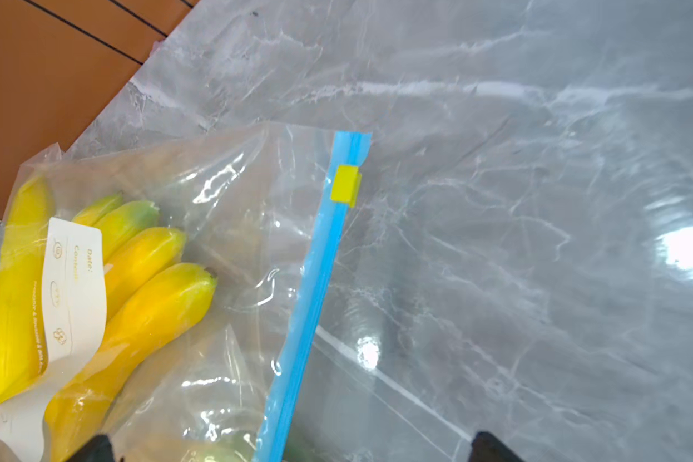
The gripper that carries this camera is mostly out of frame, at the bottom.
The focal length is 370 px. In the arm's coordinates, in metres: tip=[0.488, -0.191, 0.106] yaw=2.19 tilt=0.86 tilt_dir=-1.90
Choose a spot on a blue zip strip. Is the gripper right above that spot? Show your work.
Blue zip strip: at (351, 142)
Where the gripper would land: (406, 394)
Offset right in the picture ≈ -0.002 m
Offset up in the picture ≈ 0.097 m
Picture right, in the arm's axes = (cos(yaw), sin(yaw)) = (cos(2.19), sin(2.19)) = (-0.580, 0.814)
Picture up, in the arm's axes = (-sin(yaw), cos(yaw)) = (-0.814, -0.580)
Move = offset right × picture right + offset up × picture up = -0.002 × (-0.580, 0.814) + 0.097 × (-0.814, -0.580) = (-0.078, -0.058) m
New position = tip + move = (0.488, -0.191) + (-0.078, -0.058) = (0.410, -0.249) m
Length of the move = √((-0.078)² + (-0.058)²) = 0.097 m
Lined up (within 0.02 m)? 0.097 ≥ 0.02, so no
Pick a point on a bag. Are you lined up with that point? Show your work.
Bag: at (203, 235)
Where the gripper would land: (406, 394)
Offset right in the picture ≈ -0.132 m
Offset up in the picture ≈ 0.083 m
Picture right, in the arm's axes = (cos(yaw), sin(yaw)) = (cos(2.19), sin(2.19)) = (-0.580, 0.814)
Picture up, in the arm's axes = (-sin(yaw), cos(yaw)) = (-0.814, -0.580)
Move = offset right × picture right + offset up × picture up = -0.132 × (-0.580, 0.814) + 0.083 × (-0.814, -0.580) = (0.009, -0.156) m
New position = tip + move = (0.488, -0.191) + (0.009, -0.156) = (0.497, -0.347) m
Length of the move = √(0.009² + (-0.156)²) = 0.156 m
Lined up (within 0.02 m)? 0.156 ≥ 0.02, so no
